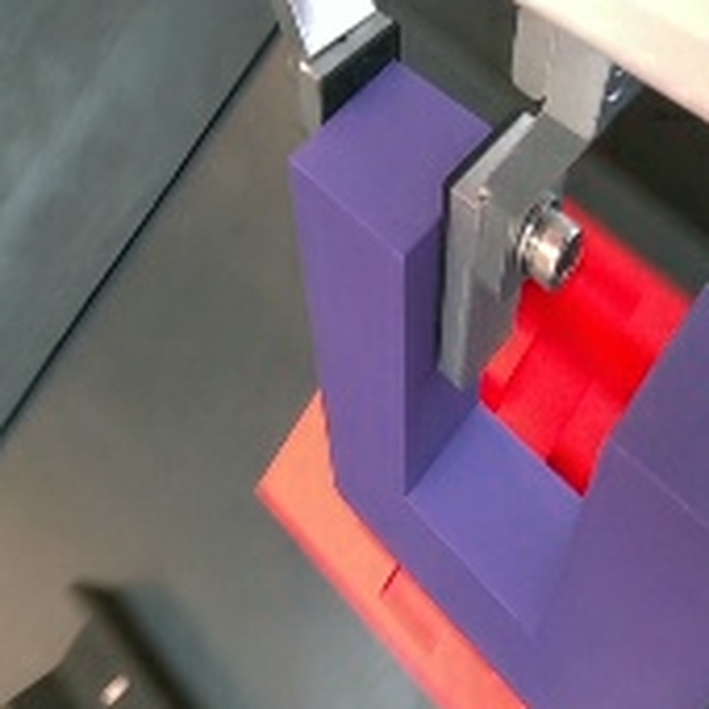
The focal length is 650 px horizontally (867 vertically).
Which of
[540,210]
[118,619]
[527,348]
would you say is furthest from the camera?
[118,619]

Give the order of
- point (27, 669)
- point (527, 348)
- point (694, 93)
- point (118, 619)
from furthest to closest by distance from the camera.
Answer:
point (27, 669), point (118, 619), point (527, 348), point (694, 93)

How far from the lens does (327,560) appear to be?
394 millimetres

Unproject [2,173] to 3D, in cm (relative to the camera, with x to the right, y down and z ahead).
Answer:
(-26.9, -10.4, 51.3)

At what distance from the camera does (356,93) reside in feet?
0.433

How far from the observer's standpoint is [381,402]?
145mm

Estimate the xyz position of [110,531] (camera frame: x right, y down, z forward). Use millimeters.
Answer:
(-185, 101, 491)

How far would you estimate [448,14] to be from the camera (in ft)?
1.680

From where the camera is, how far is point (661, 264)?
448mm

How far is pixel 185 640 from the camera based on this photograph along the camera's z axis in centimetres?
45.7

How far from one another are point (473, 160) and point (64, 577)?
472 millimetres

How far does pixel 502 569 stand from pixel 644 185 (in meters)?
0.373

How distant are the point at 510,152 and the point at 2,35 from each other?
512 millimetres

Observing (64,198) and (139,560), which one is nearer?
(139,560)

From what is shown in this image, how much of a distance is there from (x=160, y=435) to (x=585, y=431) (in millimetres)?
312

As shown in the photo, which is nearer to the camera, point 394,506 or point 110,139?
point 394,506

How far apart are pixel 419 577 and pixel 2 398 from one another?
45.9 centimetres

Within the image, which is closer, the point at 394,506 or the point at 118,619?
the point at 394,506

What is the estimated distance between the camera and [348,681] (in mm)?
424

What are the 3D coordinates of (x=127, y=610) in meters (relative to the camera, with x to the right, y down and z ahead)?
(-0.165, 0.140, 0.468)

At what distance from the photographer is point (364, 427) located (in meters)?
0.157

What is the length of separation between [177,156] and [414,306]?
477mm

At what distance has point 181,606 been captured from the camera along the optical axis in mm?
464
